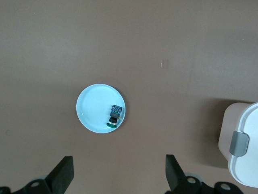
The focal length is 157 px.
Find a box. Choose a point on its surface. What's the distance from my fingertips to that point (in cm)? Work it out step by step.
Where the fingertips would meet: at (120, 157), depth ≈ 16.4 cm
Box: at (245, 149), depth ≈ 41.8 cm
Forward = object depth - fingertip depth = 41.8 - 16.4 = 25.4 cm
Right of the fingertips ≈ 32.2 cm
Down from the fingertips ≈ 7.5 cm
Total distance = √(forward² + right² + down²) = √(25.4² + 32.2² + 7.5²) = 41.7 cm
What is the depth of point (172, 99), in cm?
55.9
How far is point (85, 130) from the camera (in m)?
0.611
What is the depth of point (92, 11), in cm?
54.1
